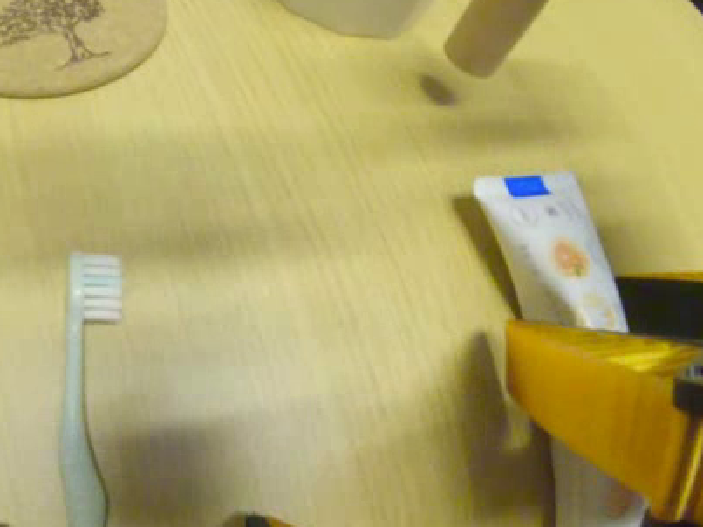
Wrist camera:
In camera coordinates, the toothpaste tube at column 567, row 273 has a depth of 0.195 m.
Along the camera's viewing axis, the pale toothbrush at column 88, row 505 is 0.123 m out.
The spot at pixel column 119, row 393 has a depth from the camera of 0.140 m.
